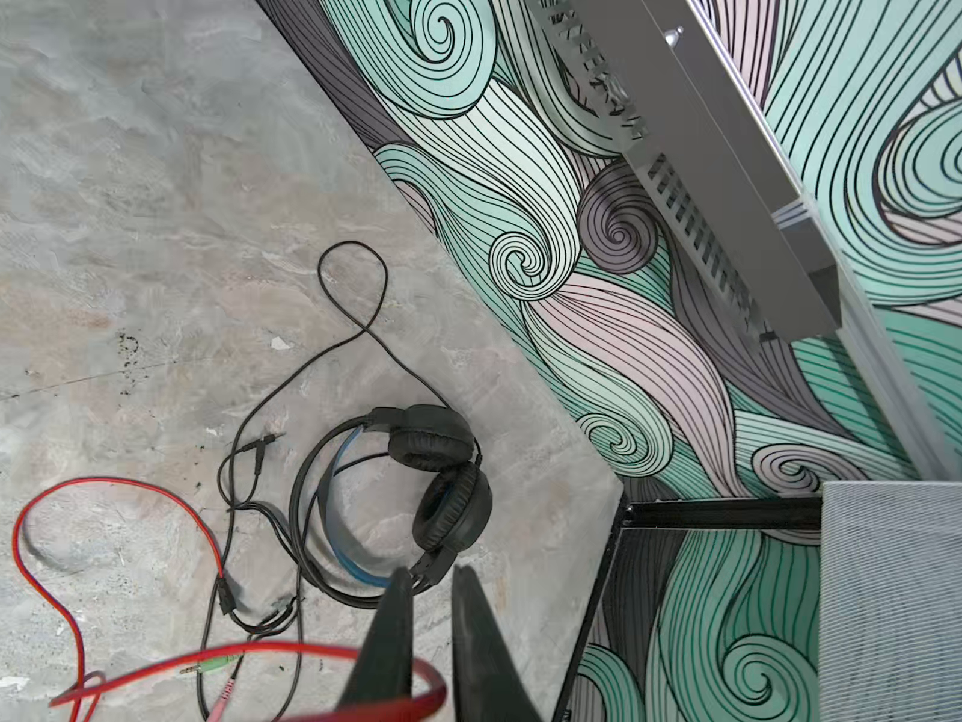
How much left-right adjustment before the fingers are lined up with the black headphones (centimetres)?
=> Right: 0.6 cm
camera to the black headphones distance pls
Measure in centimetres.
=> 43.3 cm
